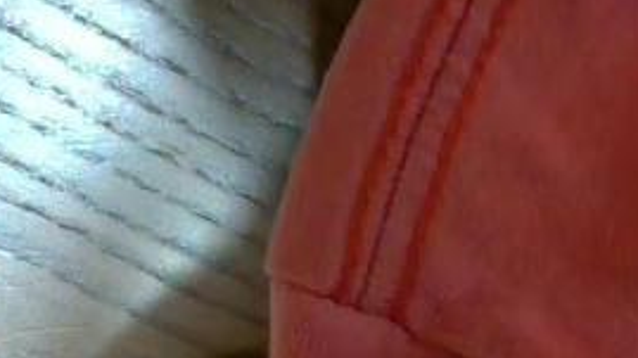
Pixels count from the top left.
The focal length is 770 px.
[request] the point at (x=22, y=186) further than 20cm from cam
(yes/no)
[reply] no
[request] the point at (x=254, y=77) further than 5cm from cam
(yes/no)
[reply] yes
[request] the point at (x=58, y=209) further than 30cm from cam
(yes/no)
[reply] no
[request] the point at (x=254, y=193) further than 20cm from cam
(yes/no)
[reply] no
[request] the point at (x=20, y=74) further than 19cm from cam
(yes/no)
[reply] no
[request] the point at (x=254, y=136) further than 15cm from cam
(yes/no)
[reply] no
